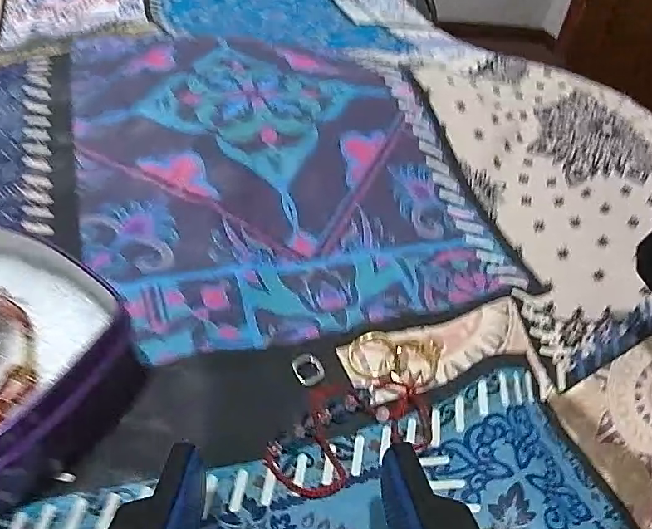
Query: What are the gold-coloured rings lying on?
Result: The gold-coloured rings are lying on a patterned patchwork cloth.
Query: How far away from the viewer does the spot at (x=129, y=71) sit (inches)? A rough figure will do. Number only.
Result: 10
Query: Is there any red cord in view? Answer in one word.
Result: Yes
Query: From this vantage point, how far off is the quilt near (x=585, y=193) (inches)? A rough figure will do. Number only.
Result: 10
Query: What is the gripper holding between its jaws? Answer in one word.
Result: Nothing
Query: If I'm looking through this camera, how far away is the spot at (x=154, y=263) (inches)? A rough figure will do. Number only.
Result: 8
